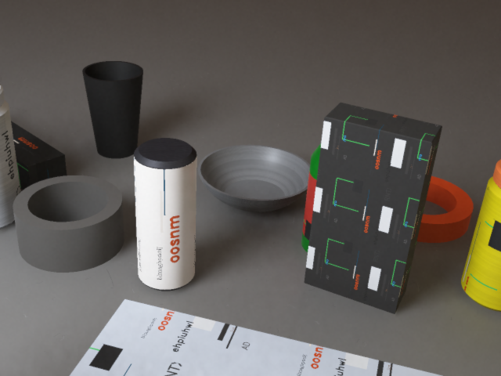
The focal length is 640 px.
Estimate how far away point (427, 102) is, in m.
1.039
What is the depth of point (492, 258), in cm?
56.7
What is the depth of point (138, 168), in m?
0.535
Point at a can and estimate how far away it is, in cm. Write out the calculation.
Position in the image: (165, 212)
Edge pixels: (165, 138), (165, 291)
Span in the image = 291 - 138 = 153 px
Real span: about 13.9 cm
Distance = focal length * real span / span in the image = 640 * 13.9 / 153 = 58.1 cm
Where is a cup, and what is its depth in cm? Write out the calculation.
Position in the image: (114, 106)
Edge pixels: (112, 61), (112, 157)
Span in the image = 157 - 61 = 96 px
Real span: about 12.1 cm
Distance = focal length * real span / span in the image = 640 * 12.1 / 96 = 80.7 cm
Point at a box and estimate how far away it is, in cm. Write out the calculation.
Position in the image: (369, 204)
Edge pixels: (344, 296), (385, 112)
Span in the image = sqrt((385 - 344)^2 + (296 - 112)^2) = 189 px
Real span: about 17.5 cm
Distance = focal length * real span / span in the image = 640 * 17.5 / 189 = 59.3 cm
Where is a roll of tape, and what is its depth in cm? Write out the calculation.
Position in the image: (69, 237)
Edge pixels: (16, 230), (122, 217)
Span in the image = sqrt((122 - 16)^2 + (230 - 217)^2) = 107 px
Real span: about 9.8 cm
Distance = focal length * real span / span in the image = 640 * 9.8 / 107 = 58.6 cm
